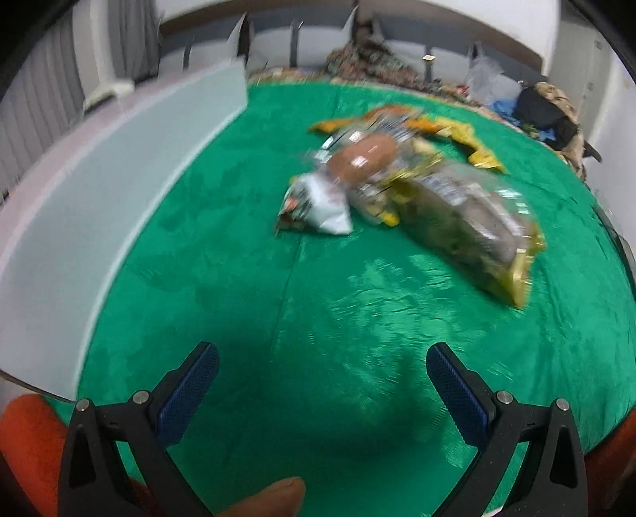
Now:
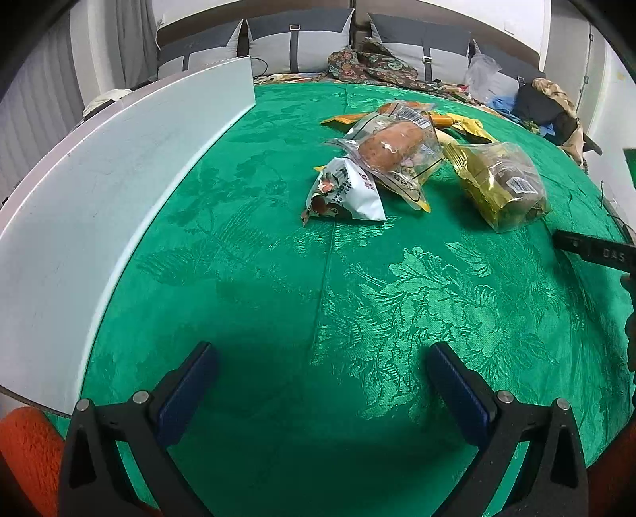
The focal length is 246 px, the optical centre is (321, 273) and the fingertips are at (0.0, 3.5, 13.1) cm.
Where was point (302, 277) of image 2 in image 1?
[268, 285]
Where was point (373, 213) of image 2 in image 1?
[337, 227]
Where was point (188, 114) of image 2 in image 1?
[179, 122]
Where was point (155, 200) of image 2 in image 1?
[147, 205]
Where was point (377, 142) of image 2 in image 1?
[344, 158]
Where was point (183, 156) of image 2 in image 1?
[174, 162]
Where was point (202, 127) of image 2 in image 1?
[192, 133]
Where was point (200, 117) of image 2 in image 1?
[191, 125]
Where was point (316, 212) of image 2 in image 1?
[286, 225]
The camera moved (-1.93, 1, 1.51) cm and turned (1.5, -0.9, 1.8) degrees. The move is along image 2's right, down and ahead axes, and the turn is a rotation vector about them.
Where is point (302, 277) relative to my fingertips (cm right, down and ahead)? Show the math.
In image 1: (268, 285)
Lens distortion: small
Without the rotation = (268, 285) rotated by (-1.5, 0.9, -1.8) degrees = (272, 293)
Disparity in x = 272 − 302 = -30 px
Pixels from centre = 272 − 321 = -49 px
Depth = (focal length × move right − pixels from centre × move ahead) ÷ disparity = (246 × (-1.93) − (-49) × 1.51) ÷ (-30) = (-474.78 − (-73.99)) ÷ (-30) = -400.79 ÷ (-30) = 13.4 cm
Right of the camera = (x − centre x) × depth ÷ focal length = (302 − 321) × 13.4 ÷ 246 = -1.0 cm
Down from the camera = (y − centre y) × depth ÷ focal length = (277 − 273) × 13.4 ÷ 246 = 0.2 cm
From the fingertips = (right, down, depth) − fingertips = (-1.0, 0.2, 13.4) − (0.0, 3.5, 13.1) = (-1.0, -3.3, 0.3) cm
Would closing now pinch that exact spot? no
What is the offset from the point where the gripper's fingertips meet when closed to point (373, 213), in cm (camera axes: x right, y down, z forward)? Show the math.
In image 1: (337, 227)
Lens distortion: small
Without the rotation = (337, 227) rotated by (-1.5, 0.9, -1.8) degrees = (339, 233)
Disparity in x = 339 − 373 = -34 px
Pixels from centre = 339 − 321 = 18 px
Depth = (focal length × move right − pixels from centre × move ahead) ÷ disparity = (246 × (-1.93) − 18 × 1.51) ÷ (-34) = (-474.78 − 27.18) ÷ (-34) = -501.96 ÷ (-34) = 14.8 cm
Right of the camera ≈ 3.3 cm
Down from the camera ≈ -3.8 cm
From the fingertips = (right, down, depth) − fingertips = (3.3, -3.8, 14.8) − (0.0, 3.5, 13.1) = (3.3, -7.3, 1.7) cm
Would closing now pinch that exact spot? no
